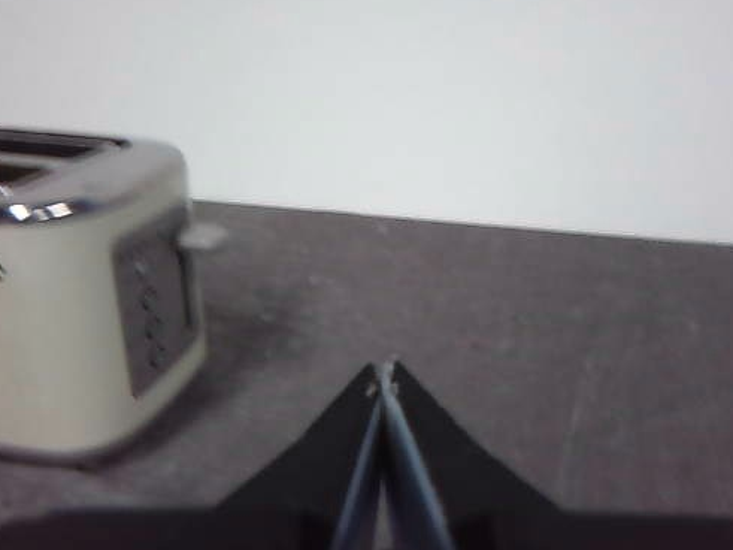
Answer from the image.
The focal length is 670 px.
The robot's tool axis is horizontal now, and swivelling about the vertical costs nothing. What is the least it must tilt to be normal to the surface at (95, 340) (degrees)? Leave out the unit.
1
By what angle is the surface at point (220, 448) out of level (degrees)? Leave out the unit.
0
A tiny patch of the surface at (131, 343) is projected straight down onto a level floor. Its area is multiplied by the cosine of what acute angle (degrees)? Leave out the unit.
88
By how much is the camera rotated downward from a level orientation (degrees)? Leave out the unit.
26
